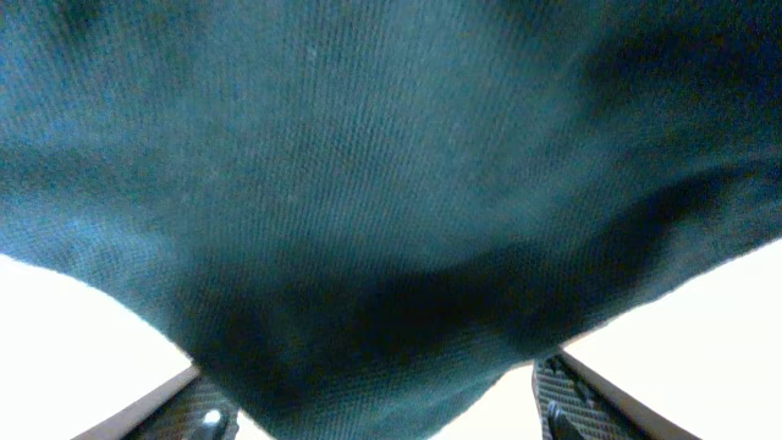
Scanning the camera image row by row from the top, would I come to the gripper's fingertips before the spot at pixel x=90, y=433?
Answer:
yes
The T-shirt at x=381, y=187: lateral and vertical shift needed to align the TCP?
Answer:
left 0.1 cm, up 4.8 cm
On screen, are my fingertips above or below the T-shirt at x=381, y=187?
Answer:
below
